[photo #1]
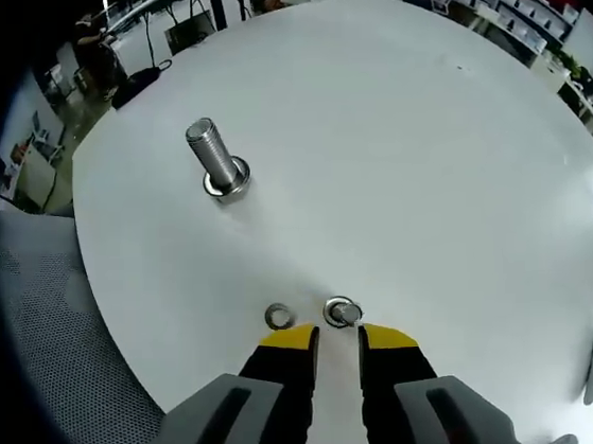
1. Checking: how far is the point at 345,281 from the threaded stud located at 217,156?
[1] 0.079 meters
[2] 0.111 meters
[2]
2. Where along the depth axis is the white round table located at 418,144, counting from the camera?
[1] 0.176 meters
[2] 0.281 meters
[1]
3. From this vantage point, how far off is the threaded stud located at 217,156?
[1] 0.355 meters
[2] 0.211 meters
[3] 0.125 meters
[3]
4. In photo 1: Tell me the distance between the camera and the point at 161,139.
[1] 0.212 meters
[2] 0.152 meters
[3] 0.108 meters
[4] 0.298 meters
[1]
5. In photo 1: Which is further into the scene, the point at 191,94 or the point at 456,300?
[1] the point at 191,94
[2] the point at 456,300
[1]
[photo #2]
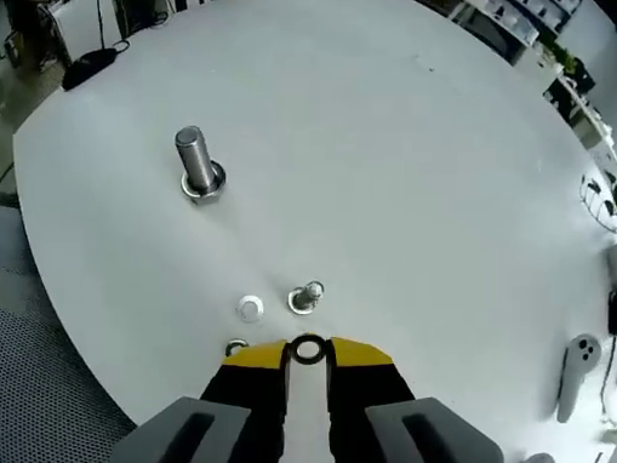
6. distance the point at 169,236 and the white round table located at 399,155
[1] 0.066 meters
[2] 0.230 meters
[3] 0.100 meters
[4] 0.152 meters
[2]
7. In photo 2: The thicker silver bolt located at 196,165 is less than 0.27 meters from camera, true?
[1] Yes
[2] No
[1]
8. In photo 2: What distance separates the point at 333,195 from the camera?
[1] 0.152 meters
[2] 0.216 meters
[2]
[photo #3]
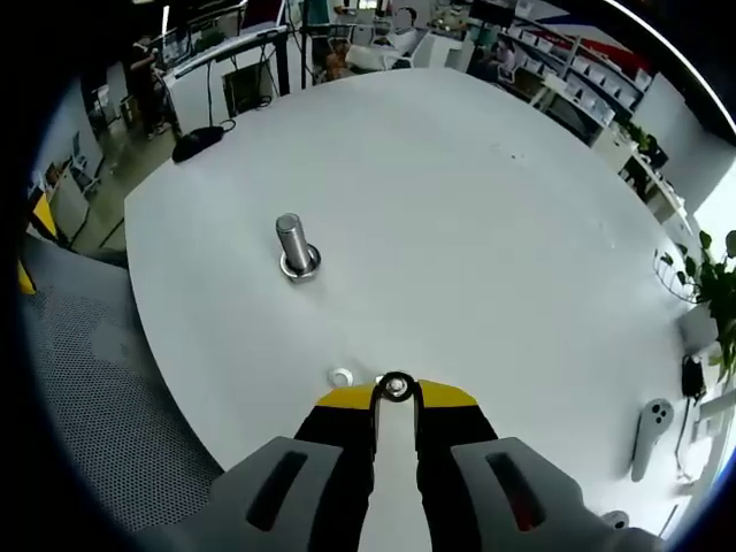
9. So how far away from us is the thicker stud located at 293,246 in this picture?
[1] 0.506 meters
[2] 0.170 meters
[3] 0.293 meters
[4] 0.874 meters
[2]
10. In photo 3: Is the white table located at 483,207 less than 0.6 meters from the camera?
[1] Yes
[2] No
[1]
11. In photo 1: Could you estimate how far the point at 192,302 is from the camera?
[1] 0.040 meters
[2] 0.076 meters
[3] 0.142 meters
[3]
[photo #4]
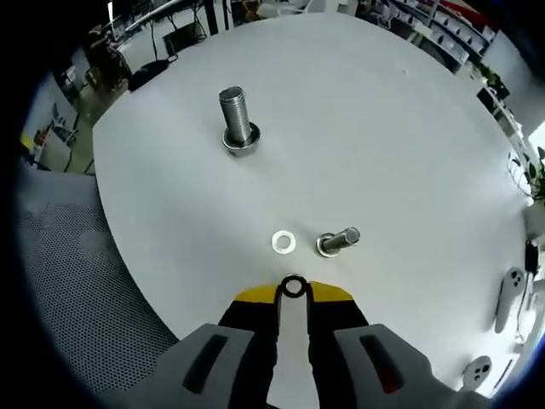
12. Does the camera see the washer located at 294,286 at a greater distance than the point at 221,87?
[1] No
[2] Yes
[1]
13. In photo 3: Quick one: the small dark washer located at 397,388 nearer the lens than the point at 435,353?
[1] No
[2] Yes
[2]
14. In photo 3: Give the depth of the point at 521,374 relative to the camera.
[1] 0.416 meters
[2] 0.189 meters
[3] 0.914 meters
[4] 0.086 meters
[2]
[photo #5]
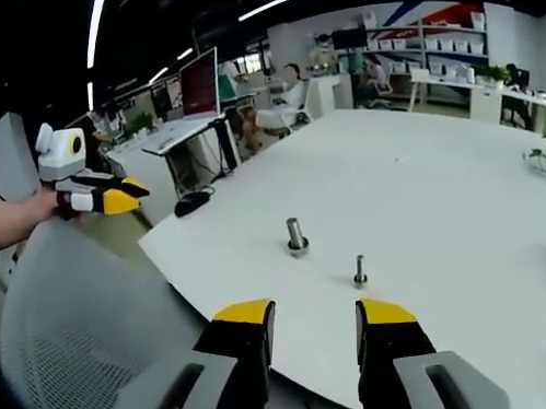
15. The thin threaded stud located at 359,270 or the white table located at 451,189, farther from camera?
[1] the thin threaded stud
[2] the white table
[2]
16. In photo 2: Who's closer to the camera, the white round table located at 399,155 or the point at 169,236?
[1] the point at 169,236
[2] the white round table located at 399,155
[1]
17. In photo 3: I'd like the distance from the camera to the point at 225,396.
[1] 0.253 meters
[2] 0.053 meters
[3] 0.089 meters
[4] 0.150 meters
[4]
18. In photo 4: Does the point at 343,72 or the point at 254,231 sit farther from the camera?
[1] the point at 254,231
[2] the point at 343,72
[2]
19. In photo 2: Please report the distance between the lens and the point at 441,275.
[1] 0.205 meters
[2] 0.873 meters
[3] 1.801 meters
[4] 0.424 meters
[1]
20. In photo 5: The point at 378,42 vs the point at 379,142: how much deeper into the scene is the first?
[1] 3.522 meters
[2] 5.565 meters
[1]
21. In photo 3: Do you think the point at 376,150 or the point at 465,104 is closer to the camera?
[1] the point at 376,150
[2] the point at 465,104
[1]
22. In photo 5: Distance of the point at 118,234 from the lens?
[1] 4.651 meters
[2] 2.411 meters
[2]
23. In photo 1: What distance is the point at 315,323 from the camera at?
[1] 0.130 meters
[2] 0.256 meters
[1]
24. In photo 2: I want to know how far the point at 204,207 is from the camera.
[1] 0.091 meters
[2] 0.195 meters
[2]
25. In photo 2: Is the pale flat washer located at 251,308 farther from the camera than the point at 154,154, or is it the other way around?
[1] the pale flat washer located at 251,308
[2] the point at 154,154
[2]
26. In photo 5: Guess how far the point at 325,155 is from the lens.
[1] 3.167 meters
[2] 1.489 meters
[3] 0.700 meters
[3]
